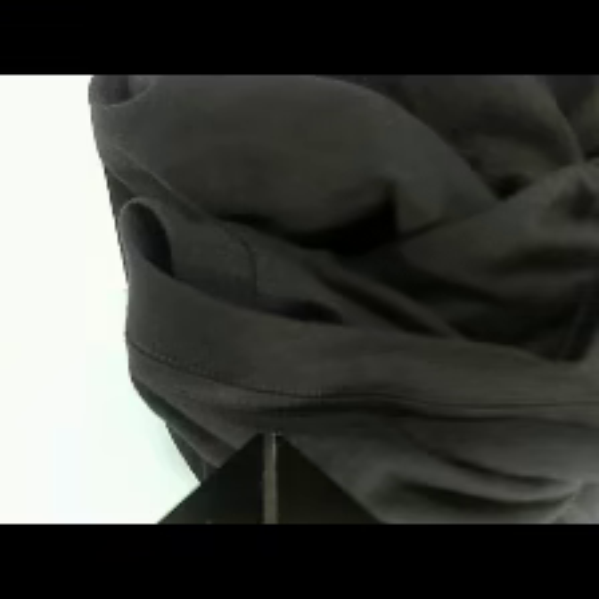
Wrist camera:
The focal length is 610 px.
[request] Give the depth of point x=46, y=338 relative to the camera.
A: 190 mm
B: 286 mm
[reply] B
[request] Depth reading at point x=57, y=375?
A: 1225 mm
B: 598 mm
C: 143 mm
D: 292 mm
[reply] D
[request] What's the camera's distance to point x=38, y=386?
A: 294 mm
B: 1226 mm
C: 600 mm
[reply] A
[request] Say the depth of point x=110, y=282.
A: 502 mm
B: 279 mm
[reply] B
